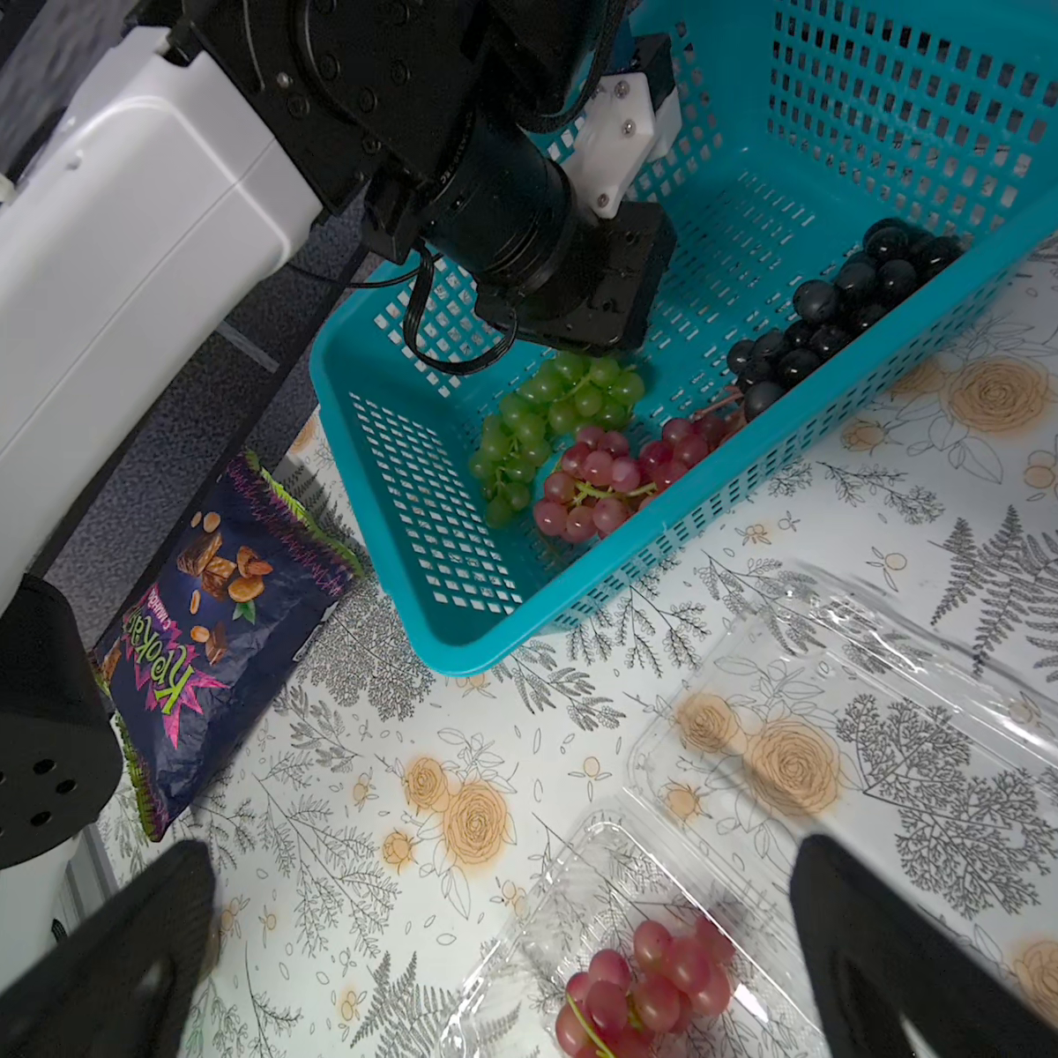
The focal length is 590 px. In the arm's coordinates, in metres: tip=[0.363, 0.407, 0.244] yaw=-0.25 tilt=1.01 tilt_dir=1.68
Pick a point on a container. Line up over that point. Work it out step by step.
Container: pixel (836, 729)
Going straight down, the gripper lands at: (733, 857)
Gap right in the image ≈ 0.053 m
Gap up in the image ≈ 0.050 m
Image right, in the arm's axes = (cos(yaw), sin(yaw)) = (cos(-0.25), sin(-0.25)) = (0.969, -0.247)
Image up, in the arm's axes = (-sin(yaw), cos(yaw)) = (0.247, 0.969)
Move = gap right · image right + gap up · image up = 0.053 · (0.969, -0.247) + 0.050 · (0.247, 0.969) = (0.064, 0.035) m
Goal = tip + move = (0.363, 0.407) + (0.064, 0.035) = (0.427, 0.442) m
Length of the move = √(0.064² + 0.035²) = 0.073 m
Lined up already (within 0.02 m)? 0.073 ≥ 0.02, so no
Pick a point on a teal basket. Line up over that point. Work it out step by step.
Teal basket: pixel (965, 115)
Going straight down, the gripper lands at: (733, 857)
Gap right in the image ≈ 0.159 m
Gap up in the image ≈ 0.289 m
Image right, in the arm's axes = (cos(yaw), sin(yaw)) = (cos(-0.25), sin(-0.25)) = (0.969, -0.247)
Image up, in the arm's axes = (-sin(yaw), cos(yaw)) = (0.247, 0.969)
Move = gap right · image right + gap up · image up = 0.159 · (0.969, -0.247) + 0.289 · (0.247, 0.969) = (0.225, 0.241) m
Goal = tip + move = (0.363, 0.407) + (0.225, 0.241) = (0.588, 0.648) m
Length of the move = √(0.225² + 0.241²) = 0.330 m
Lined up already (within 0.02 m)? 0.330 ≥ 0.02, so no
